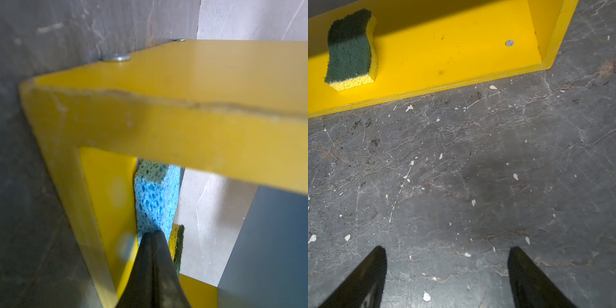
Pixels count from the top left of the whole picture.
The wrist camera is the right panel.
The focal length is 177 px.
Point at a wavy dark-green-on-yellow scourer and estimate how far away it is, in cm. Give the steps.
Pixel: (350, 49)
Opposite edges: (350, 14), (350, 88)
Span in the image = 88 - 14 = 74 px
True span ≈ 11.2 cm
Distance = focal length * true span / span in the image = 177 * 11.2 / 74 = 26.8 cm
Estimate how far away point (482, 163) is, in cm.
19.7
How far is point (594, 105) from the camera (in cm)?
18.5
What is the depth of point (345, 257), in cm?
20.7
